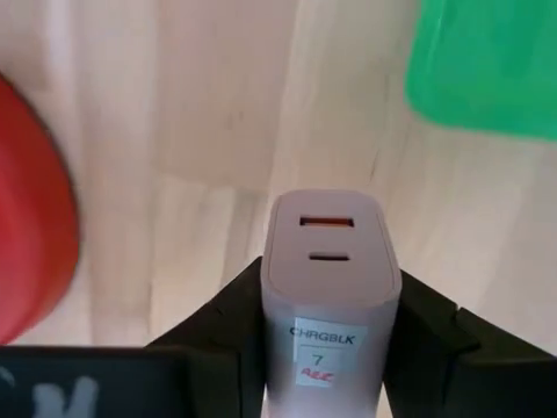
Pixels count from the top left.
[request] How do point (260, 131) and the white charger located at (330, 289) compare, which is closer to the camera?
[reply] The white charger located at (330, 289).
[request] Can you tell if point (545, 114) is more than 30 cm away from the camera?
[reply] No.
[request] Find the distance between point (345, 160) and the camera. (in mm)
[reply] 137 mm.
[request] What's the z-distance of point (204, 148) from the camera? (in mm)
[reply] 141 mm.
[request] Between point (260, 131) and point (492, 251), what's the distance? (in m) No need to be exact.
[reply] 0.10 m.
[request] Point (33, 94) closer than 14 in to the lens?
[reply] Yes.
